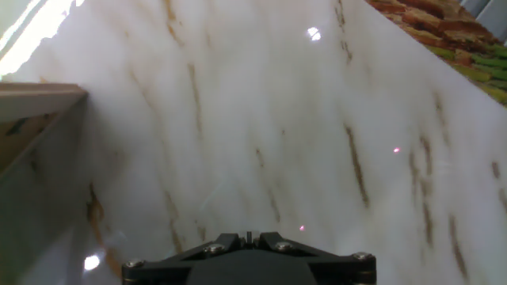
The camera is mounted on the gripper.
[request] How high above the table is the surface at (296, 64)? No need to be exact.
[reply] 0 cm
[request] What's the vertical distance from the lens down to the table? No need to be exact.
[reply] 38 cm
